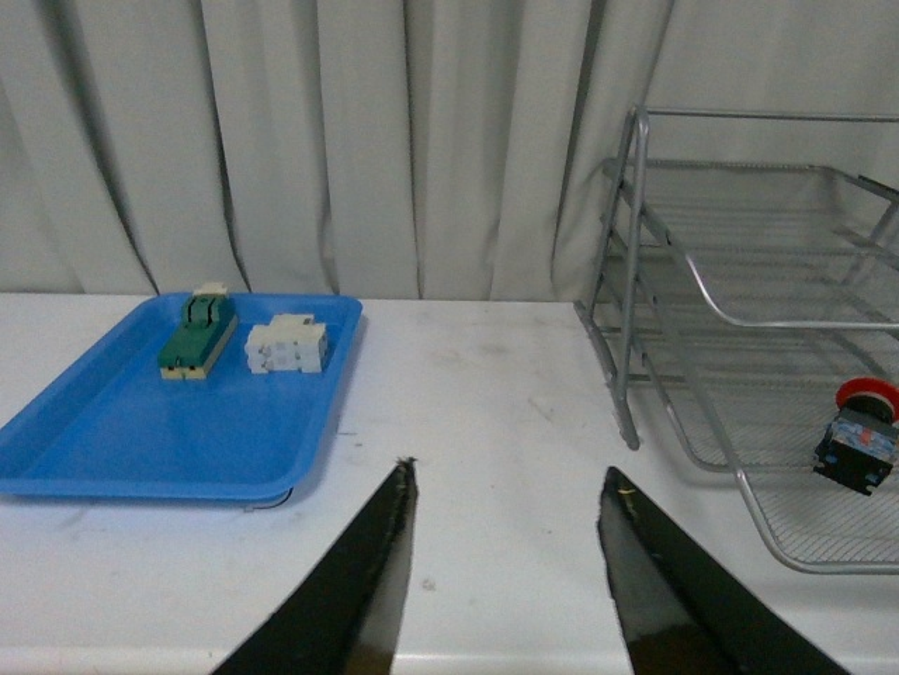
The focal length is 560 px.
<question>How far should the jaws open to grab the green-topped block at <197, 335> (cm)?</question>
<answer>5.5 centimetres.</answer>
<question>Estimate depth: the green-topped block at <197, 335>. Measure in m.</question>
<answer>0.591 metres.</answer>
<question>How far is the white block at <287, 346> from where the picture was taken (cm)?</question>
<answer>57.1 centimetres.</answer>
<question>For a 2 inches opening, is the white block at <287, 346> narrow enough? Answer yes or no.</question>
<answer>No.</answer>
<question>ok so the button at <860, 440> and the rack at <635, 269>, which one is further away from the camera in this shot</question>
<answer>The rack.</answer>
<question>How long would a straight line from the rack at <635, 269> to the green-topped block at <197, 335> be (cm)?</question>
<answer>44.5 centimetres.</answer>
